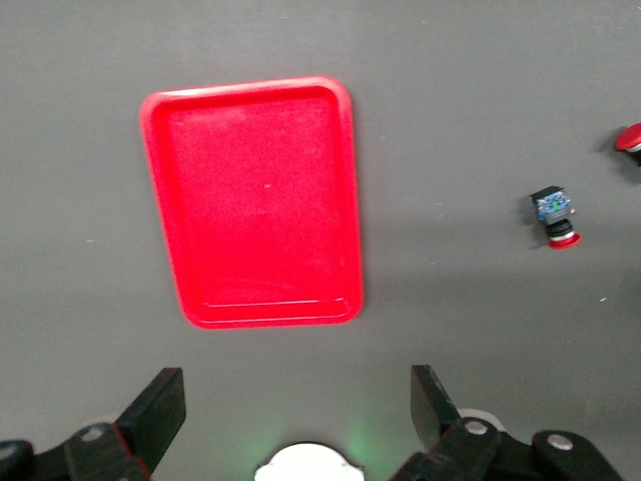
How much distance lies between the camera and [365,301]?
577 millimetres

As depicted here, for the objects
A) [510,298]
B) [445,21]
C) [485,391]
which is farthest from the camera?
[485,391]

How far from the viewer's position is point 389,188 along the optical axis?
524 millimetres

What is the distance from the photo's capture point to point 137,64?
49.3cm

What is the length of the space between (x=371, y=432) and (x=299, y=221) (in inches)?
15.05

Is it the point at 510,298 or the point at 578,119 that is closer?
the point at 578,119

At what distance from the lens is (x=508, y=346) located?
1.923 feet

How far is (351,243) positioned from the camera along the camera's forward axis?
0.528 meters

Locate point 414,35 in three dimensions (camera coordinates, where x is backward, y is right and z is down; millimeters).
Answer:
(-464, 109, -252)

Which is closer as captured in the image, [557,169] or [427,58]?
[427,58]

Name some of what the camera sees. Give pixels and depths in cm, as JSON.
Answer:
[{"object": "red-capped button", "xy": [553, 215], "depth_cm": 49.7}, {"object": "red tray", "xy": [255, 199], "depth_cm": 53.8}]

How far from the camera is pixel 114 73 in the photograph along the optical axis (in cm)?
49.9

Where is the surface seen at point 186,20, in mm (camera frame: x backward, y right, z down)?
(-474, -169, -276)

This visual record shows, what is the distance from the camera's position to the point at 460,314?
57.4 cm

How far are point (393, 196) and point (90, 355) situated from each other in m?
0.553

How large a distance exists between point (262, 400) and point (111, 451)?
0.587 meters

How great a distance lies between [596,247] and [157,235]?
62.0cm

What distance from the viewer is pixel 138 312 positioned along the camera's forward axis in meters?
0.608
